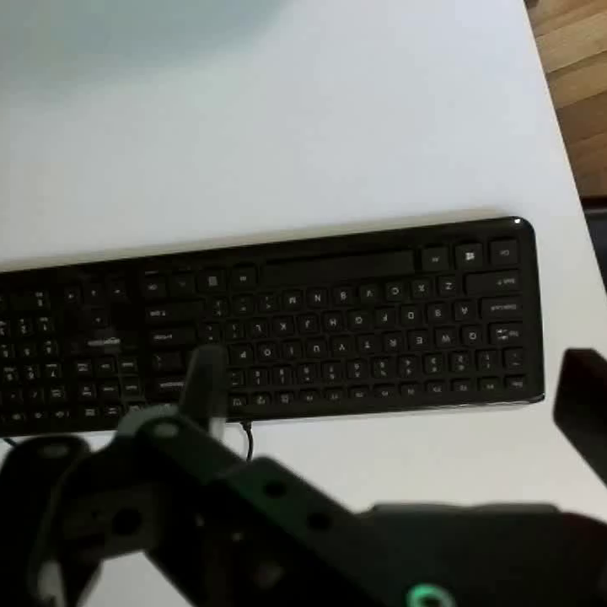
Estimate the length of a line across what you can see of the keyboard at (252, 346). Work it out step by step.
Physical size ≈ 13.6 cm
Edge pixels: (243, 246), (260, 419)
Size in the image = √((260 − 243)² + (419 − 246)²) = 174 px
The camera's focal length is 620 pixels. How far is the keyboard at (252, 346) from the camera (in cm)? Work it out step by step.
Distance from the camera = focal length × physical size / size in the image = 620 × 13.6 / 174 = 48.5 cm
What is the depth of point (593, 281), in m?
0.445
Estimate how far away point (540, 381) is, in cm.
44.5
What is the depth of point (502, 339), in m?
0.442
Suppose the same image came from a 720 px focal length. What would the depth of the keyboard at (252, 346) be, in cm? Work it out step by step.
Distance from the camera = focal length × physical size / size in the image = 720 × 13.6 / 174 = 56.3 cm
